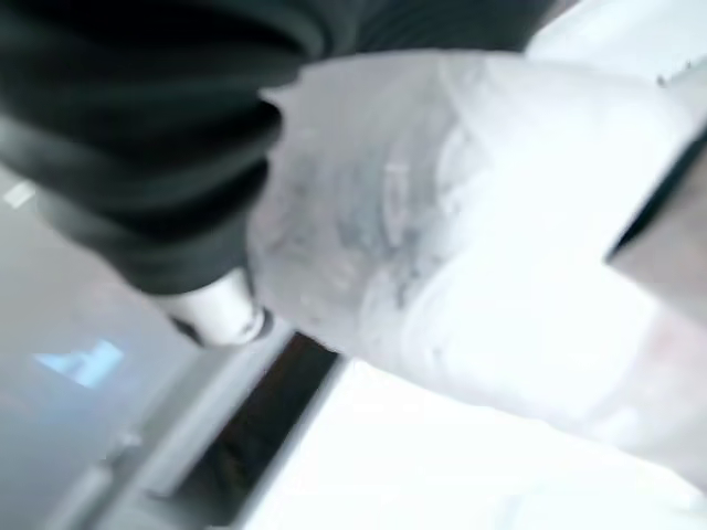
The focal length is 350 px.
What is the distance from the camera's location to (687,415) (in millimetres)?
70

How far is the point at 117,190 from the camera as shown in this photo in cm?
7.5

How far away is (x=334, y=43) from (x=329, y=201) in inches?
1.13

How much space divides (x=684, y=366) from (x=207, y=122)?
0.345ft

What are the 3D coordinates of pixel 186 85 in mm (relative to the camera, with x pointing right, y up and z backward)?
(-28, 36, -65)

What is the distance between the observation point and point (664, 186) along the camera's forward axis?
62 millimetres

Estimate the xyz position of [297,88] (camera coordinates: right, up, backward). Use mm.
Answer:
(-8, 42, -75)

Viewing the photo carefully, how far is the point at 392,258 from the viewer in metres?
0.06

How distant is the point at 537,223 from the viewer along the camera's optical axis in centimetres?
6.3

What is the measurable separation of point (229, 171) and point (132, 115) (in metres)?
0.02

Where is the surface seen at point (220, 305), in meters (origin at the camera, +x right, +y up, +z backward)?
(-0.025, -0.005, -0.076)

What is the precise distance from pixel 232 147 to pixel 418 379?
0.181 feet

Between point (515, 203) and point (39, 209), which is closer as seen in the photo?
point (515, 203)

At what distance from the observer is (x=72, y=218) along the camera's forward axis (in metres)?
0.08

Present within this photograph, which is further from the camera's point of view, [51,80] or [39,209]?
[39,209]

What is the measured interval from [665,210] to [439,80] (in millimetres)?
51

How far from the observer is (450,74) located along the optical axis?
0.254 feet

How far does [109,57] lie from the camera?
58 mm

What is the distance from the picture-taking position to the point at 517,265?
0.209ft
